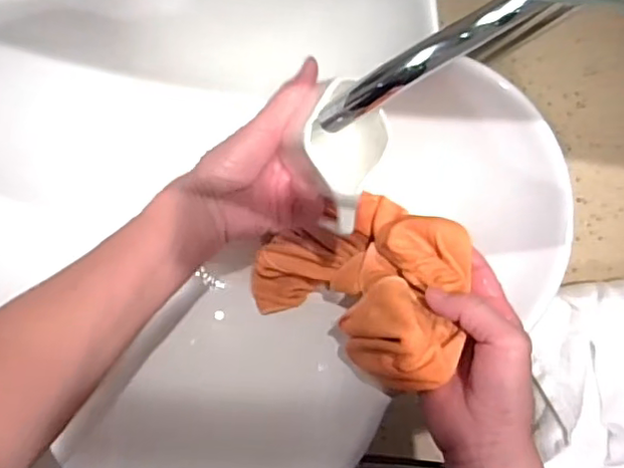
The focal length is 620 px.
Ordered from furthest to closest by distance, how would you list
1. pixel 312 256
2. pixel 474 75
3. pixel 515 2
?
pixel 312 256 → pixel 474 75 → pixel 515 2

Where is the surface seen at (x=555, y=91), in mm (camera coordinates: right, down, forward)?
(266, -155, 673)

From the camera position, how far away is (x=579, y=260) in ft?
2.244

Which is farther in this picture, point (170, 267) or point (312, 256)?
point (312, 256)

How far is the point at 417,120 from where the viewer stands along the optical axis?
1.737 ft

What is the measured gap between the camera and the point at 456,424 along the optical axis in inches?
15.95

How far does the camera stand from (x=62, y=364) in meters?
0.347

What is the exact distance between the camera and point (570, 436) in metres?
0.610

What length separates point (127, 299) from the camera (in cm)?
39.2

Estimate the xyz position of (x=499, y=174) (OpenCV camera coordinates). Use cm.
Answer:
(15.5, -4.9, 50.8)

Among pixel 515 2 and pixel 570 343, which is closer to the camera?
pixel 515 2

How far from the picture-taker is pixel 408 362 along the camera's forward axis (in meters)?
0.414

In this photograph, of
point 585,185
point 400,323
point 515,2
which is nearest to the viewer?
point 515,2

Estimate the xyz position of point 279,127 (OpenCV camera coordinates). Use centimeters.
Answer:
(-2.4, -8.1, 46.8)

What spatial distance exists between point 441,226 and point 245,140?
0.530 ft

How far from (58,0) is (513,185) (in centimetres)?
38.4

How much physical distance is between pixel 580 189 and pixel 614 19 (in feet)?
0.629

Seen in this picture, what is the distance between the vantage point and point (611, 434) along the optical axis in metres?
0.620

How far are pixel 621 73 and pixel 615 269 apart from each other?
21.7 cm

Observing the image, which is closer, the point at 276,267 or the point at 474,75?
the point at 474,75

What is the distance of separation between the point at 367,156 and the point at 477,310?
0.135 m

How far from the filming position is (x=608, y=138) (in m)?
0.682

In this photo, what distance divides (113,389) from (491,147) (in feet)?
1.205
